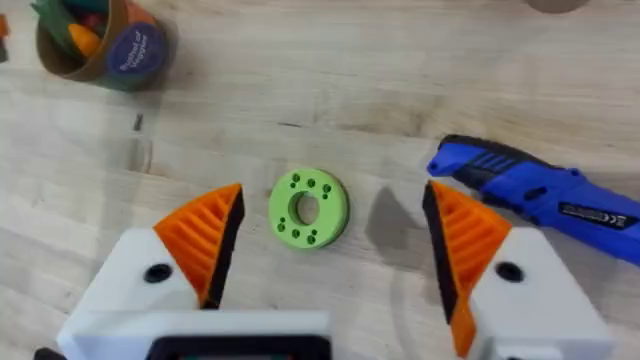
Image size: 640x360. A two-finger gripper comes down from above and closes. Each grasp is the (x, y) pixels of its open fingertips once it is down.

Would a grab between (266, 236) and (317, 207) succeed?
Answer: Yes

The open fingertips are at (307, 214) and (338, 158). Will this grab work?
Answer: Yes

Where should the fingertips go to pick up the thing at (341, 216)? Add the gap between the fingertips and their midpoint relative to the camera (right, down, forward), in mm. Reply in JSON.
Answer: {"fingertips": [[310, 205], [312, 161]], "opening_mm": 50, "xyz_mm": [-15, 10, 413]}

